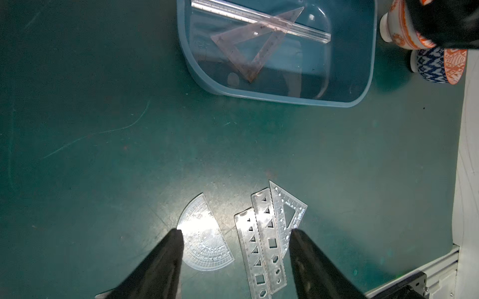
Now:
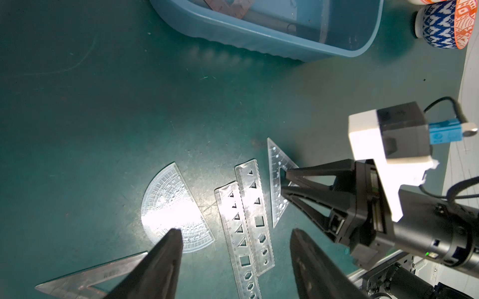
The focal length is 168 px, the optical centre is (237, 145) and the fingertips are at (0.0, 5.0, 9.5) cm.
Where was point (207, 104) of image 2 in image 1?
[229, 144]
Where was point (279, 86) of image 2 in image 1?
[288, 125]
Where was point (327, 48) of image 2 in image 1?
[327, 104]
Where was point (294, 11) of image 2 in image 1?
[300, 64]
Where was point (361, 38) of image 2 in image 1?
[358, 89]
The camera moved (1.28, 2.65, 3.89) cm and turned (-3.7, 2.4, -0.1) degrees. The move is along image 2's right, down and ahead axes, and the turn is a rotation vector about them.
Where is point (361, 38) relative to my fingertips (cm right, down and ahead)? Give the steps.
Match in image 1: (358, 89)
Lens distortion: small, but non-square pixels can throw off triangulation
Depth by eye ≈ 18.1 cm
Right of the camera ≈ 13.5 cm
Down from the camera ≈ -10.8 cm
Offset = (right, down, depth) - fingertips = (13.5, -10.8, 18.1) - (0.0, 5.0, 9.5) = (13.5, -15.8, 8.6) cm
If I closed now, would that point be between the fingertips? no
